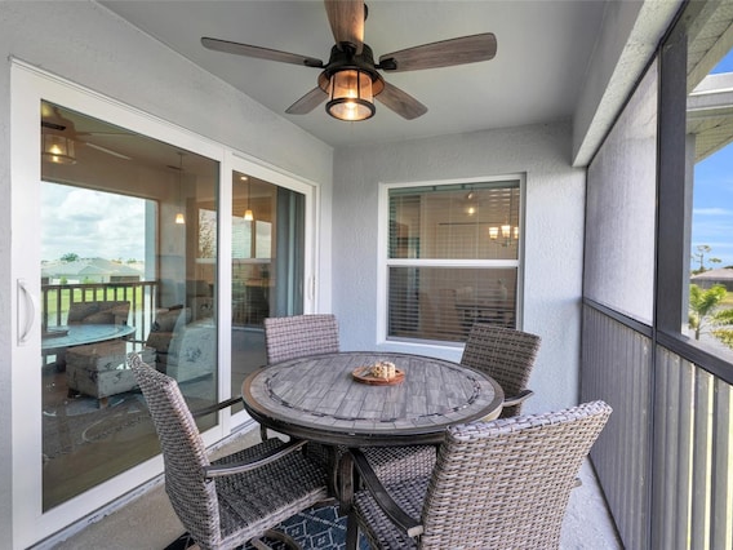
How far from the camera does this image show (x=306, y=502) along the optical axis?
1428 millimetres

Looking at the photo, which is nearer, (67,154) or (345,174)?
(67,154)

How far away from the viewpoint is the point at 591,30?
194cm

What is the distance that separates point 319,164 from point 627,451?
340cm

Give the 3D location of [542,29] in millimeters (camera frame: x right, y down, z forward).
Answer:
(958, -1334, 1959)

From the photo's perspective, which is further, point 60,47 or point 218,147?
point 218,147

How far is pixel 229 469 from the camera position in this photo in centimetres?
122

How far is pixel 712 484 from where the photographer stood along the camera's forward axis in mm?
1034

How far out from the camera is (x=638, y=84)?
173cm

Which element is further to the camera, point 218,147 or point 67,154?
point 218,147

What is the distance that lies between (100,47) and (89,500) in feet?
7.75

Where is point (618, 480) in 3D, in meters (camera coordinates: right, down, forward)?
(1.35, 1.10, 1.92)

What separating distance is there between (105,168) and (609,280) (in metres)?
3.12

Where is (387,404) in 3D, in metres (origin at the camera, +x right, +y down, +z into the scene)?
(0.09, 0.52, 1.48)

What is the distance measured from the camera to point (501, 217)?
3.50 m

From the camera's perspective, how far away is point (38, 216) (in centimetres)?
175

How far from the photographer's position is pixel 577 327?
3133 millimetres

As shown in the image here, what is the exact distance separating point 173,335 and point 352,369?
1374mm

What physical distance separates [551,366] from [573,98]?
220 centimetres

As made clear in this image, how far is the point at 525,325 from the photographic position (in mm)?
3264

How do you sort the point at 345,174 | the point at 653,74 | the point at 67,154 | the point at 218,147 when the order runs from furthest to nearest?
1. the point at 345,174
2. the point at 218,147
3. the point at 67,154
4. the point at 653,74

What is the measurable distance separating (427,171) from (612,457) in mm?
2744

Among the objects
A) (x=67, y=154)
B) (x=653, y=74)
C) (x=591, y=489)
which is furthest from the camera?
(x=591, y=489)
